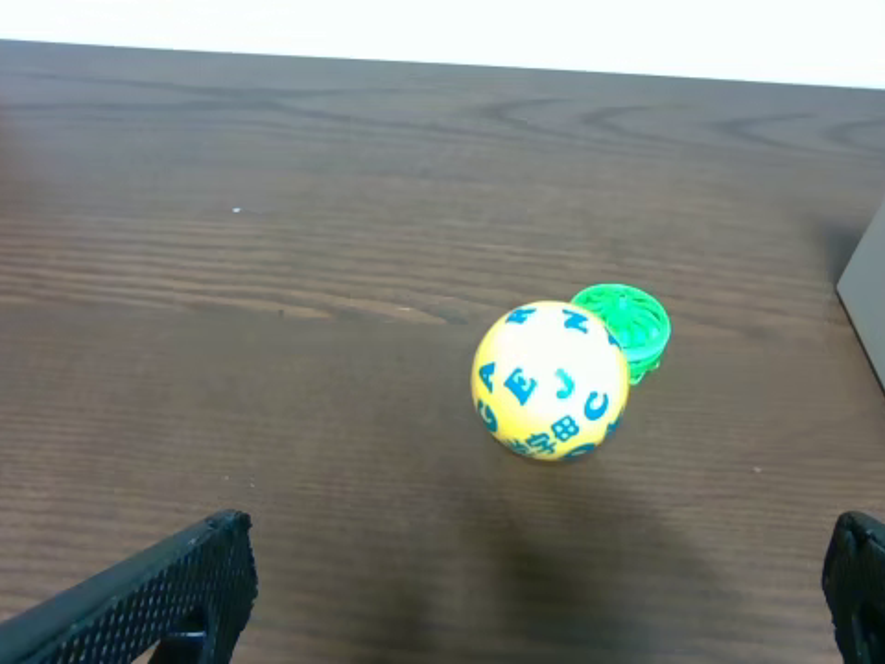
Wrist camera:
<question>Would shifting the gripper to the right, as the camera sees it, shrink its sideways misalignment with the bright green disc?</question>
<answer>yes</answer>
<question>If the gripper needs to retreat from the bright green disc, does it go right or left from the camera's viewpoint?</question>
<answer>left</answer>
